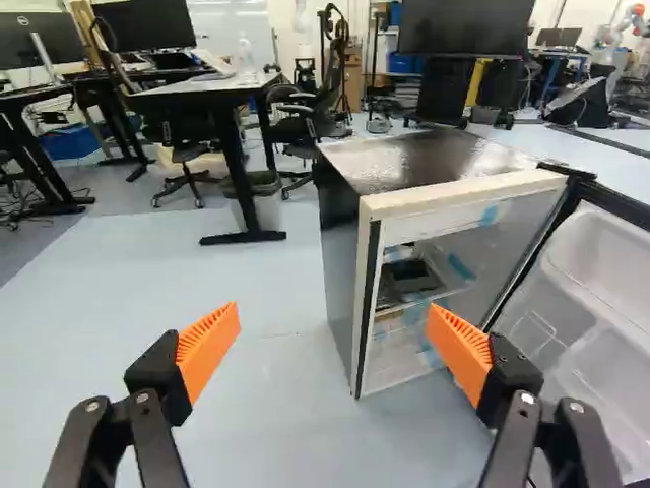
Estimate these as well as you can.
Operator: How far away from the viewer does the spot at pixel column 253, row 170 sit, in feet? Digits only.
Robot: 8.7
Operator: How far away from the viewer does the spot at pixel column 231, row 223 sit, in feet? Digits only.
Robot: 5.9
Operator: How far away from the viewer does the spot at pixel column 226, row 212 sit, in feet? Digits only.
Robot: 6.3
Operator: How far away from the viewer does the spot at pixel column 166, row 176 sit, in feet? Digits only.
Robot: 8.4
